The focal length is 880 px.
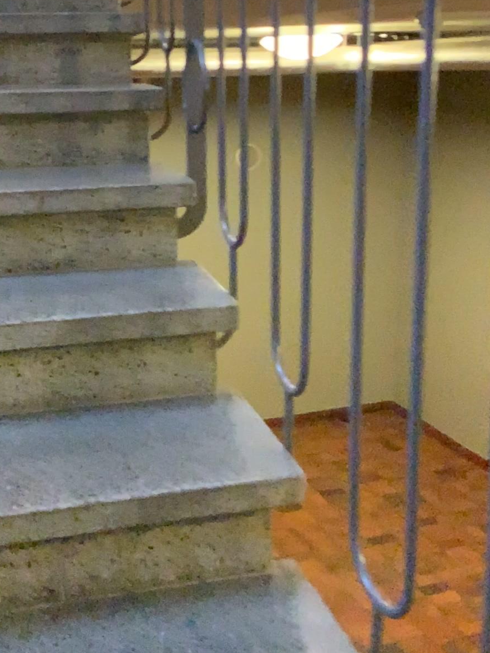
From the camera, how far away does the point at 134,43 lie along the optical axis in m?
2.09

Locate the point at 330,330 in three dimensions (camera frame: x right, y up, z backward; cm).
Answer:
(13, -1, -134)

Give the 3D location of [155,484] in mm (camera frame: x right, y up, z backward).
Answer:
(-122, -213, -1210)

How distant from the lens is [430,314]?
156 centimetres

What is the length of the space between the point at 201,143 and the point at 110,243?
275 millimetres

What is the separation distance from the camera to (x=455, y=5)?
2.44m

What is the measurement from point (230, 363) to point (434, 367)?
1.15 ft

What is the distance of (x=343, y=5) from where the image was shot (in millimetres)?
2493

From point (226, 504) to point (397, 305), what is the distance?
0.36 metres

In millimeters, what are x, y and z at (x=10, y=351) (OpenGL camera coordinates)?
(-376, -40, -1402)

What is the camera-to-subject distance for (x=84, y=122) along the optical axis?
1.91 m

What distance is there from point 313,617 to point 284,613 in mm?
39

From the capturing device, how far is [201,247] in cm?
178

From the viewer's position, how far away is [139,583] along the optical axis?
126 centimetres

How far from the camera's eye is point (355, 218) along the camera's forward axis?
1.09 m

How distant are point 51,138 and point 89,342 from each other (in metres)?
0.67

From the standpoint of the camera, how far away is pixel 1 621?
120cm
